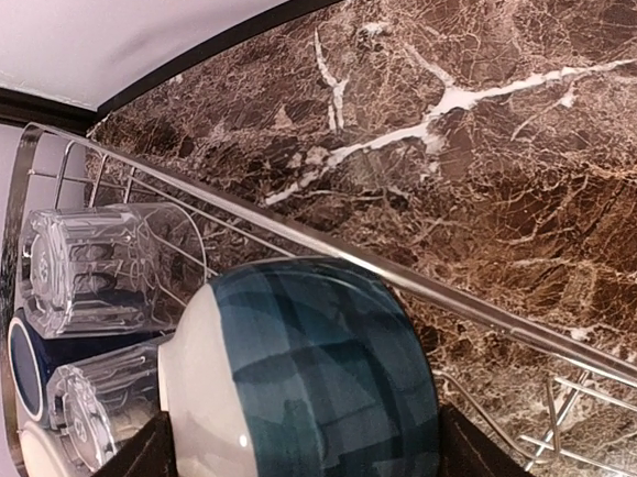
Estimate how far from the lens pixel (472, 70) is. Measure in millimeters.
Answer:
Around 171mm.
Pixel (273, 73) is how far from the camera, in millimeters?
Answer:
Around 227mm.
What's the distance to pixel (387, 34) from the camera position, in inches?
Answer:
Around 7.6in.
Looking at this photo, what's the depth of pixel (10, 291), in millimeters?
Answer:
Around 206mm.
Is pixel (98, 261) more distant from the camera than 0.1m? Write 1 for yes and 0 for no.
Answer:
1
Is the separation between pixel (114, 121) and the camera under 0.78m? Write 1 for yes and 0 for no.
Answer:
1
